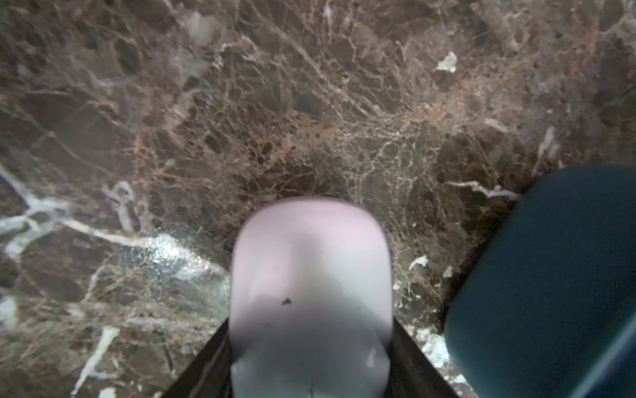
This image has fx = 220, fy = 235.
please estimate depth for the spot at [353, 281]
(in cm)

7.2

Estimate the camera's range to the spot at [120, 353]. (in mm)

110

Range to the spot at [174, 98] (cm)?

8.8

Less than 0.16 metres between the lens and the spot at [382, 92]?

yep

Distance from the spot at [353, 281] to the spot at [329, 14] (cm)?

9.8

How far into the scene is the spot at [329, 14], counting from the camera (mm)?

92

